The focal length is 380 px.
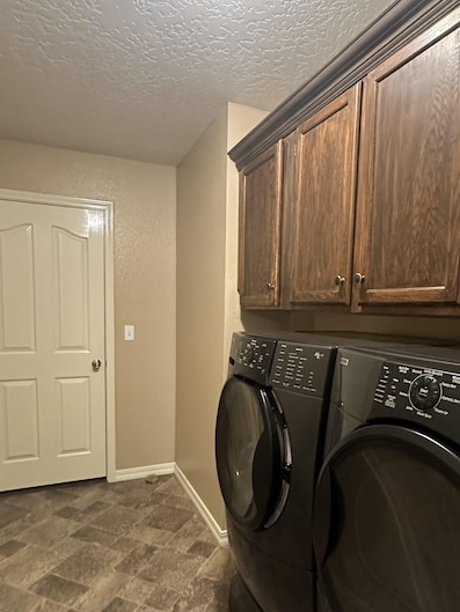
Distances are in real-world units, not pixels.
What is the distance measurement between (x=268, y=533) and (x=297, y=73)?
6.53 ft

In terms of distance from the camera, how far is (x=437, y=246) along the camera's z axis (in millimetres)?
1032

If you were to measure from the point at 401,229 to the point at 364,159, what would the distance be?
1.02ft

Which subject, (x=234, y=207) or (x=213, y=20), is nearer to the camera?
(x=213, y=20)

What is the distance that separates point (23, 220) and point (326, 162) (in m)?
2.11

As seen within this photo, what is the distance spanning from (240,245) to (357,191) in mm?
859

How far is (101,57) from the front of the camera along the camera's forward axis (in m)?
1.80

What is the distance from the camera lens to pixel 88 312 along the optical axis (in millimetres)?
2830

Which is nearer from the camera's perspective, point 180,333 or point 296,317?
point 296,317

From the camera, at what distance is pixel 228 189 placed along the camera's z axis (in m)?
2.15

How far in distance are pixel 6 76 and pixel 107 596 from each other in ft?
8.32

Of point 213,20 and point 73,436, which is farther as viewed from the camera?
point 73,436

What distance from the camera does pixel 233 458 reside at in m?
1.49

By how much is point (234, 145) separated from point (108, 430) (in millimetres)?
2205

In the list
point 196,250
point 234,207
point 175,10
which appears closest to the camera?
point 175,10

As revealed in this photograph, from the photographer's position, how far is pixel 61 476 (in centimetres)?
274

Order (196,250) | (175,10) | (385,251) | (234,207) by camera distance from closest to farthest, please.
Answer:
(385,251) → (175,10) → (234,207) → (196,250)

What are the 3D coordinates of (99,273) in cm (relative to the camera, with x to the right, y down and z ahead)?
(-97, -22, 284)

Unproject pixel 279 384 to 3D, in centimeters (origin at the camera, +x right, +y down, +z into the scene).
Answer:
(17, 27, 123)

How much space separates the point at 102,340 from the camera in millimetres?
2865

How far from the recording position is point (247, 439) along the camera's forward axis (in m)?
1.38

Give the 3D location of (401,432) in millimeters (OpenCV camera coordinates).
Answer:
(348, 260, 732)

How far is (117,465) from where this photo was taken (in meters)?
2.87
